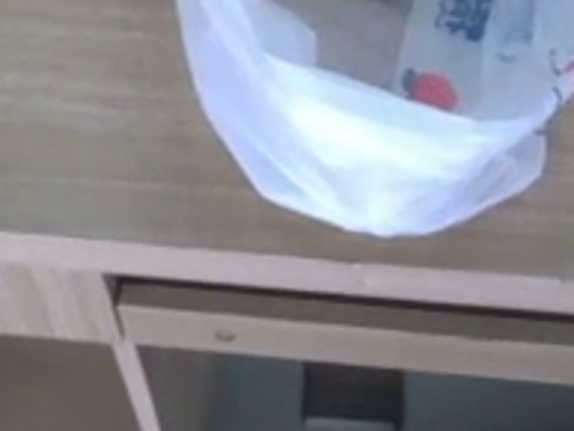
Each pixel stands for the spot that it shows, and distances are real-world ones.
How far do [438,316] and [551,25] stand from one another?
0.153 meters

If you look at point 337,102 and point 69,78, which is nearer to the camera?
point 337,102

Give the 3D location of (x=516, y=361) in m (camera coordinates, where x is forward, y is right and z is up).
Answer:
(0.510, 0.118, -0.075)

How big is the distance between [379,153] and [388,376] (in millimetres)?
807

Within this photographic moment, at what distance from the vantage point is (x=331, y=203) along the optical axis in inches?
14.82

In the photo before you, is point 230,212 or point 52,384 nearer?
point 230,212

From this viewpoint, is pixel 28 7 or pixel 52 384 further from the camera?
pixel 52 384

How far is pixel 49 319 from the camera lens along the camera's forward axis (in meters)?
0.522

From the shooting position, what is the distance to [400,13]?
0.476 meters

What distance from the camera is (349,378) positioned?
44.26 inches

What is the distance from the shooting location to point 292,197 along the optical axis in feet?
1.269

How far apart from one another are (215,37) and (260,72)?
5.0 cm

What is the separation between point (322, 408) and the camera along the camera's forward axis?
3.614ft

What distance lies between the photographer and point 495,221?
420 millimetres

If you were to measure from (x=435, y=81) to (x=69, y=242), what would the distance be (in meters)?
0.179

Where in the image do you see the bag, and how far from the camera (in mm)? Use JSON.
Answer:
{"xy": [251, 87], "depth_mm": 355}

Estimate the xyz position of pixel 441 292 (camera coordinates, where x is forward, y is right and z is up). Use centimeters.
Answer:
(41.6, 6.5, -3.3)

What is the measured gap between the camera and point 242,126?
1.259ft
